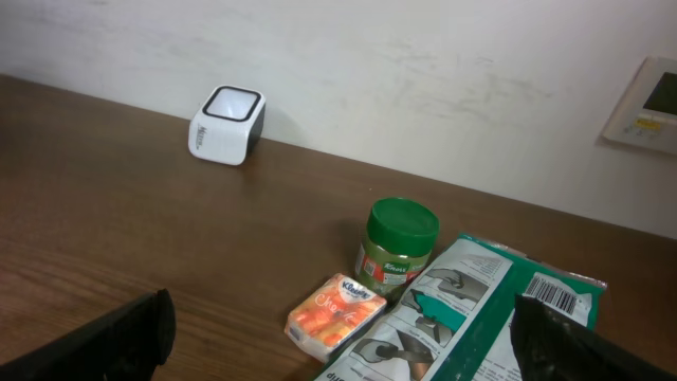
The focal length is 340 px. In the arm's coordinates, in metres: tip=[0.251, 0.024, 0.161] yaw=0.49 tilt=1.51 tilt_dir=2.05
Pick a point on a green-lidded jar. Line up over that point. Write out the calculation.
Green-lidded jar: at (403, 225)
Spot straight below the gripper: below the picture
Gap right in the picture ~ 0.076 m
Gap up in the picture ~ 0.189 m
Picture right, in the arm's axes = (cos(yaw), sin(yaw)) = (cos(0.49), sin(0.49)) = (0.882, 0.471)
Picture up, in the arm's axes = (-sin(yaw), cos(yaw)) = (-0.471, 0.882)
Move = gap right * picture right + gap up * picture up = 0.076 * (0.882, 0.471) + 0.189 * (-0.471, 0.882) = (-0.022, 0.202) m
Target = tip + move = (0.251, 0.024) + (-0.022, 0.202) = (0.229, 0.226) m
Length of the move = sqrt((-0.022)**2 + 0.202**2) = 0.203 m
Already lined up (within 0.02 m)? 0.203 >= 0.02, so no
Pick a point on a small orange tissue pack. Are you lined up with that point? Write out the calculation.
Small orange tissue pack: at (342, 306)
Spot straight below the gripper: below the picture
Gap right in the picture ~ 0.031 m
Gap up in the picture ~ 0.142 m
Picture right, in the arm's axes = (cos(yaw), sin(yaw)) = (cos(0.49), sin(0.49)) = (0.882, 0.471)
Picture up, in the arm's axes = (-sin(yaw), cos(yaw)) = (-0.471, 0.882)
Move = gap right * picture right + gap up * picture up = 0.031 * (0.882, 0.471) + 0.142 * (-0.471, 0.882) = (-0.040, 0.140) m
Target = tip + move = (0.251, 0.024) + (-0.040, 0.140) = (0.211, 0.164) m
Length of the move = sqrt((-0.040)**2 + 0.140**2) = 0.146 m
Lined up (within 0.02 m)? 0.146 >= 0.02, so no
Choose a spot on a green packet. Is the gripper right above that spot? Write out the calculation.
Green packet: at (438, 339)
Spot straight below the gripper: below the picture
Gap right in the picture ~ 0.098 m
Gap up in the picture ~ 0.102 m
Picture right, in the arm's axes = (cos(yaw), sin(yaw)) = (cos(0.49), sin(0.49)) = (0.882, 0.471)
Picture up, in the arm's axes = (-sin(yaw), cos(yaw)) = (-0.471, 0.882)
Move = gap right * picture right + gap up * picture up = 0.098 * (0.882, 0.471) + 0.102 * (-0.471, 0.882) = (0.038, 0.136) m
Target = tip + move = (0.251, 0.024) + (0.038, 0.136) = (0.289, 0.160) m
Length of the move = sqrt(0.038**2 + 0.136**2) = 0.141 m
Lined up (within 0.02 m)? 0.141 >= 0.02, so no
